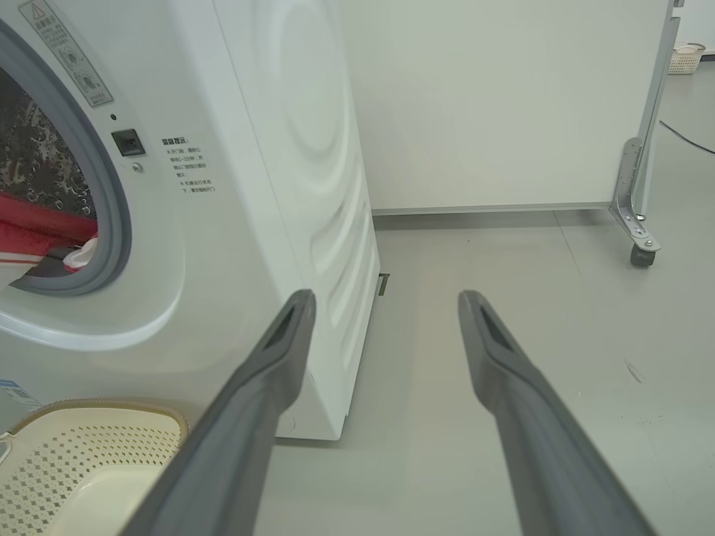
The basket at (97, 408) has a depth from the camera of 50.5 centimeters.
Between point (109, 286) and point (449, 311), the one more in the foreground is point (109, 286).
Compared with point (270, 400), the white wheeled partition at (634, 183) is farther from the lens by 73.0 centimeters.
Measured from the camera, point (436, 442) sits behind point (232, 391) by 45.7 centimeters.
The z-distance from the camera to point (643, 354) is 58.8 centimeters.
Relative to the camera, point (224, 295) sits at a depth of 37.3 centimeters.
